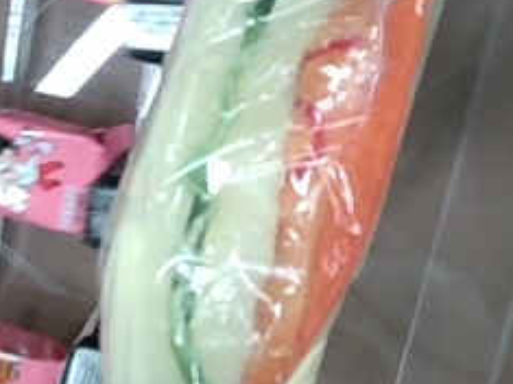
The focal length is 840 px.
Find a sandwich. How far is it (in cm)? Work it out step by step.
Pixel: (271, 214)
Edge pixels: (141, 131), (378, 213)
Apparent size = √((378 − 141)² + (213 − 131)²) = 251 px
True size ≈ 4.8 cm
Distance = focal length × true size / apparent size = 840 × 4.8 / 251 = 16.1 cm
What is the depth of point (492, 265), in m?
0.44
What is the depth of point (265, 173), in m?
0.15
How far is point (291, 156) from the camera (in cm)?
15.3
